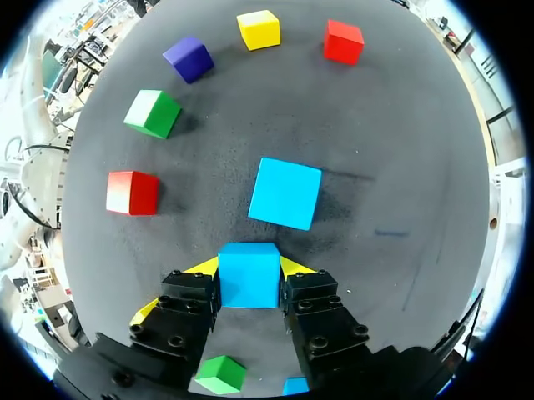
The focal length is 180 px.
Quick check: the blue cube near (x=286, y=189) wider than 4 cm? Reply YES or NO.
NO
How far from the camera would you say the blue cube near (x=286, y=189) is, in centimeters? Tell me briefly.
The camera is 8.1 cm from the blue cube near (x=286, y=189).
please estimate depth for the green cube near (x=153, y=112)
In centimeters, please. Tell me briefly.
It's roughly 9.9 cm from the lens.
